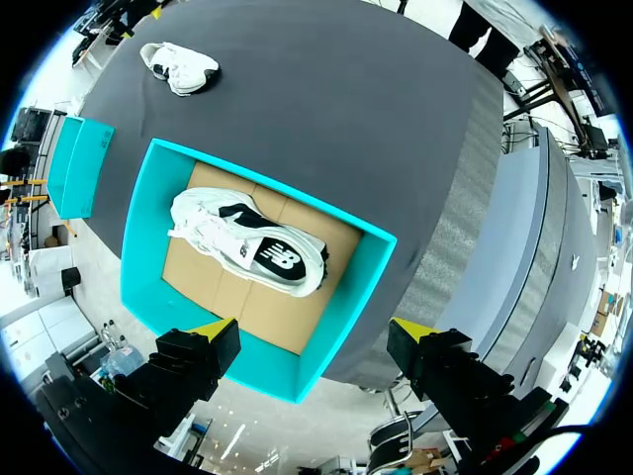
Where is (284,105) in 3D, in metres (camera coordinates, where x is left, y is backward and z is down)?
(0.059, -0.336, -0.262)

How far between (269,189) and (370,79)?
31.2cm

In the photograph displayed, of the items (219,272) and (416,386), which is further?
(219,272)

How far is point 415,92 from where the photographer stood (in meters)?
0.324

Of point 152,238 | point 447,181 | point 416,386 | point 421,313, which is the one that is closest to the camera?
point 416,386

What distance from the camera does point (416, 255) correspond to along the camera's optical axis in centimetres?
36.9

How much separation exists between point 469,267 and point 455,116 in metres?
0.347

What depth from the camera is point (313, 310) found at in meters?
0.381

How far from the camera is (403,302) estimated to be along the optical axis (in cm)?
38.4

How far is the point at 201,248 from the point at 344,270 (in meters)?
0.242

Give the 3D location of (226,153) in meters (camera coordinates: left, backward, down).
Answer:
(0.168, -0.350, -0.169)

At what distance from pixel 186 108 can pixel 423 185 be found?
53.7cm

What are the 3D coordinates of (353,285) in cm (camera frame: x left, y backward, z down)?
(-5.5, -28.9, 6.1)

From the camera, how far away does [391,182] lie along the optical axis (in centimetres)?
35.2

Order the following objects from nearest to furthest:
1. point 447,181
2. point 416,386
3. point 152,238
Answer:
point 416,386 < point 152,238 < point 447,181

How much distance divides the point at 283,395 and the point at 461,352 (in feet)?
1.018

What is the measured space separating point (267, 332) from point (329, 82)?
52.0cm

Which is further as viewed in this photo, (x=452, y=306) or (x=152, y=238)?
(x=452, y=306)

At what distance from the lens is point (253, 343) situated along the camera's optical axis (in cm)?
36.7

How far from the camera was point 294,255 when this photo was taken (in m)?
0.319

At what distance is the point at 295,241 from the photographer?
27.8 cm

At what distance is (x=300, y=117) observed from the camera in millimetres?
339

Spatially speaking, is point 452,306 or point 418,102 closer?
point 418,102
